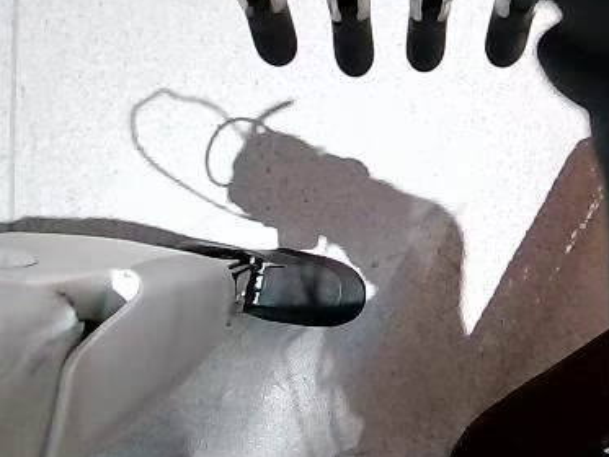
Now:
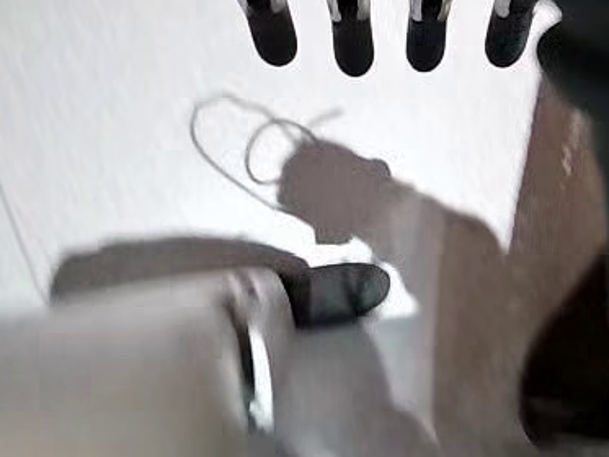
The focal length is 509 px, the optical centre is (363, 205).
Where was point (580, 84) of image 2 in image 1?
on the gripper
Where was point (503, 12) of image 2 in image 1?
on the gripper
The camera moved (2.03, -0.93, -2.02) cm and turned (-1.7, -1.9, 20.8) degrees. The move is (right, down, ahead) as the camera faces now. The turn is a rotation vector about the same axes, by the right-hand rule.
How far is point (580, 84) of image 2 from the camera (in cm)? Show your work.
Match in image 1: it moves with the camera, so can't triangulate
Depth by eye ~ 6.6 cm
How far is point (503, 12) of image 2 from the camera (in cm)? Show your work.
Match in image 1: it moves with the camera, so can't triangulate
Depth by eye ~ 15.8 cm
